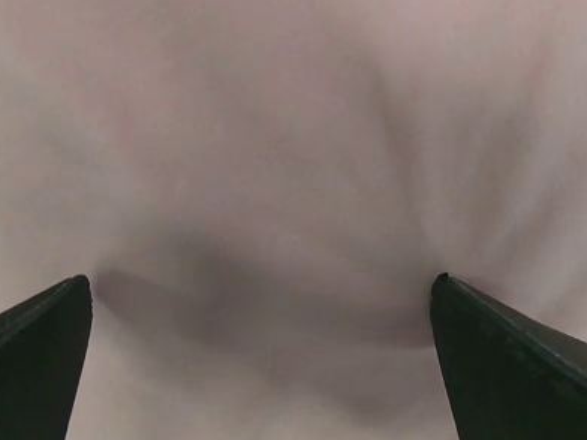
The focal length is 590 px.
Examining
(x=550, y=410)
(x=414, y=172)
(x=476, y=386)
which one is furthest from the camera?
(x=414, y=172)

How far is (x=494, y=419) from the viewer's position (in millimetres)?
111

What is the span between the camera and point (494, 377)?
0.111 meters

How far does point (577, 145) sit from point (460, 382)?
0.198 ft

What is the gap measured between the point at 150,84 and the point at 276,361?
0.081 meters

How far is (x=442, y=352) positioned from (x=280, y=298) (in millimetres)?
42

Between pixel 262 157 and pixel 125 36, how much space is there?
4.2 cm

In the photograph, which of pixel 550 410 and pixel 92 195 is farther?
pixel 92 195

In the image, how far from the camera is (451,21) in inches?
5.07

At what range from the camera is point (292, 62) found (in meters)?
0.133

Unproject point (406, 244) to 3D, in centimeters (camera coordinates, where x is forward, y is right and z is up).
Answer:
(14.8, 2.8, -0.6)

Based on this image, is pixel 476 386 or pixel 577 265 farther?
pixel 577 265

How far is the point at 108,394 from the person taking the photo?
0.168m

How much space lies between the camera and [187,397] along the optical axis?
6.61 inches

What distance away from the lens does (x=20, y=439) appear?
10.4 centimetres

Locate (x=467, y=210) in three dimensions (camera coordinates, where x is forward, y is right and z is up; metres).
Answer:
(0.144, 0.042, 0.002)

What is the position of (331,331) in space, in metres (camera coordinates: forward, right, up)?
(0.158, 0.010, -0.030)

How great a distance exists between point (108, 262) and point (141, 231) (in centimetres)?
1.3

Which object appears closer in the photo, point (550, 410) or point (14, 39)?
point (550, 410)

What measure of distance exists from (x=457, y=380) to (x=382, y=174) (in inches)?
1.97

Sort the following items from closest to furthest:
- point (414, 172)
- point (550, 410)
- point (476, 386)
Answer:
point (550, 410), point (476, 386), point (414, 172)

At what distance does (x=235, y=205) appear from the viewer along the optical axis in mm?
146

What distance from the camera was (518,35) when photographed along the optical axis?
0.129 m
